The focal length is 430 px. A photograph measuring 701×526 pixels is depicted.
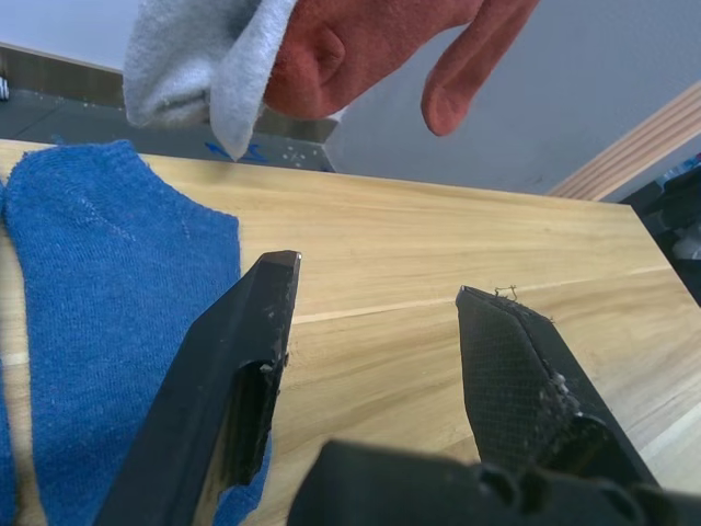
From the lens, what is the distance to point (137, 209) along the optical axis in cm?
18.7

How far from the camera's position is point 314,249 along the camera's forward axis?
26.9 centimetres

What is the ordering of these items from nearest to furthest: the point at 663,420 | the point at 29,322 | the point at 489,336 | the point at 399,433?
1. the point at 489,336
2. the point at 29,322
3. the point at 399,433
4. the point at 663,420

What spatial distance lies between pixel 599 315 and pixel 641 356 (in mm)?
56

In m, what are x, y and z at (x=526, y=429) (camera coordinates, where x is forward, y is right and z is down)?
(0.069, 0.028, 0.027)

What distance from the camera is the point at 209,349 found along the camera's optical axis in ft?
0.212

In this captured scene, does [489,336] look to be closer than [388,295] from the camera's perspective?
Yes

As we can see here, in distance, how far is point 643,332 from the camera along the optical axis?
0.436m

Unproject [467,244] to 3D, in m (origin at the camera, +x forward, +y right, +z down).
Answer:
(0.360, 0.097, -0.014)

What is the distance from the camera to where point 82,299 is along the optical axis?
0.525 ft

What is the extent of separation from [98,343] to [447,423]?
187 millimetres

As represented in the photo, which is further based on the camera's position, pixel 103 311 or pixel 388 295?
pixel 388 295

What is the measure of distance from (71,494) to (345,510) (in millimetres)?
136

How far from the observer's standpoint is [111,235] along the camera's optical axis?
0.579 feet

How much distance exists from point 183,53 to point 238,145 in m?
0.042

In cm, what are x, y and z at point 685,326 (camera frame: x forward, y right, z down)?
(50.8, 39.7, 7.6)

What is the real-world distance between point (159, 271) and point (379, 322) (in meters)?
0.137

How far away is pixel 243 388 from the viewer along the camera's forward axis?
64 mm

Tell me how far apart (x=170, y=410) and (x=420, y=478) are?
3.3cm

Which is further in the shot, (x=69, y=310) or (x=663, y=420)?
(x=663, y=420)

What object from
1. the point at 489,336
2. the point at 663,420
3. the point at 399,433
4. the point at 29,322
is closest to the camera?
the point at 489,336

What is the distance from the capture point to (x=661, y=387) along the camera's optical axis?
39.1cm

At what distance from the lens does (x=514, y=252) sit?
1.244 feet
